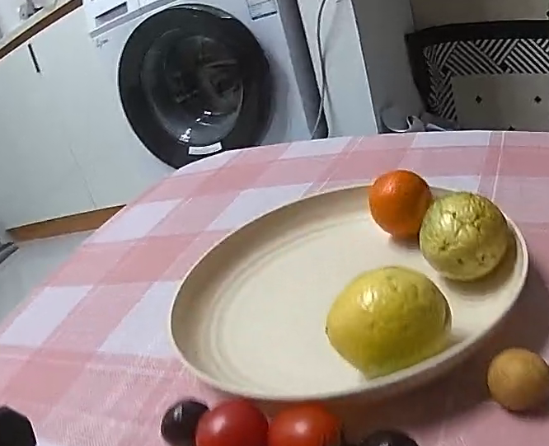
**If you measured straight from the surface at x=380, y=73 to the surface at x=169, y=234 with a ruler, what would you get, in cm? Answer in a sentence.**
In the real scene, the surface at x=380, y=73 and the surface at x=169, y=234 are separated by 93.5 cm, point to point.

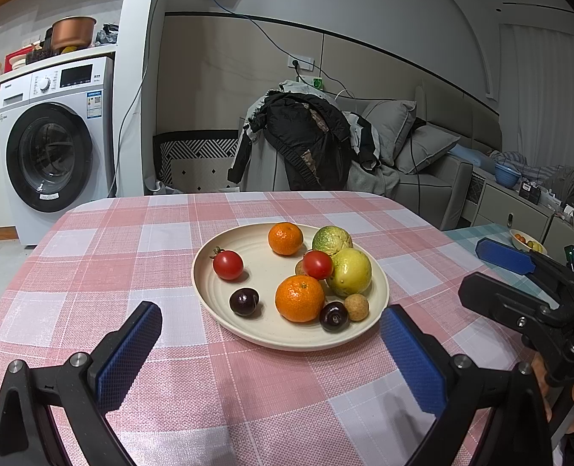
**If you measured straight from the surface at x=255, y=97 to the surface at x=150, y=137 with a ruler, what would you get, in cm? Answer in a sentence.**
In the real scene, the surface at x=255, y=97 and the surface at x=150, y=137 are separated by 69.1 cm, point to point.

